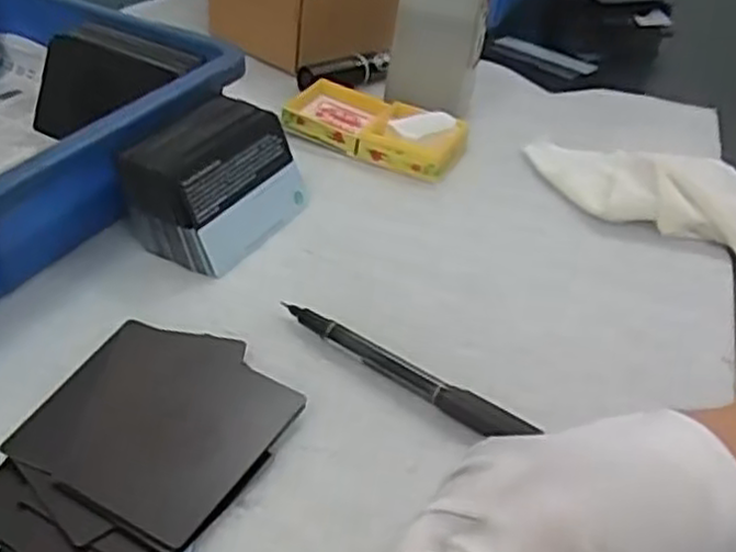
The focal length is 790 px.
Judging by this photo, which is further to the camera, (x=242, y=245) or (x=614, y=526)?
(x=242, y=245)

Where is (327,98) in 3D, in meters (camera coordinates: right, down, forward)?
(-0.027, -0.117, 0.528)

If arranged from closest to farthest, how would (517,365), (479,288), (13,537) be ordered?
(13,537), (517,365), (479,288)

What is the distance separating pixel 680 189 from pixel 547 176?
7.7cm

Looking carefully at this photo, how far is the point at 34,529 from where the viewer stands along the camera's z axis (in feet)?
0.850

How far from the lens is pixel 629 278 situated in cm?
42.4

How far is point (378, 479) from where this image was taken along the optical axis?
0.989 ft

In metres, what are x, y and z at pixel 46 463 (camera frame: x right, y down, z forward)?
(-0.116, 0.068, 0.278)

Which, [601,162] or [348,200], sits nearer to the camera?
[348,200]

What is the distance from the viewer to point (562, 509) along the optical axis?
217 millimetres

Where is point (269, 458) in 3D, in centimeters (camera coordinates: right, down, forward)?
(-3.8, 7.0, 30.1)

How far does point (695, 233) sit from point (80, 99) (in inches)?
14.07

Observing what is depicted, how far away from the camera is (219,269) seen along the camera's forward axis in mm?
388

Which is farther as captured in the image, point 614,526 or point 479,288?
point 479,288

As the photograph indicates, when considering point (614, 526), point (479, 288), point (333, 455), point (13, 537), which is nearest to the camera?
point (614, 526)

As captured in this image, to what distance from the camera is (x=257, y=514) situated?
282mm

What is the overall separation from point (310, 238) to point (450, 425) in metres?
0.139

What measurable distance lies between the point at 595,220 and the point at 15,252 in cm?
30.9

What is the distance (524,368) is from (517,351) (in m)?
0.011

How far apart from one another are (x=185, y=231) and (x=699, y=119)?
407mm

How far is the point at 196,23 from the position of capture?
65.6cm

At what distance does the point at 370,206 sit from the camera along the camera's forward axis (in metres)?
0.456

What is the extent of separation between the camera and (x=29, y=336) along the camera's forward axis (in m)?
0.339
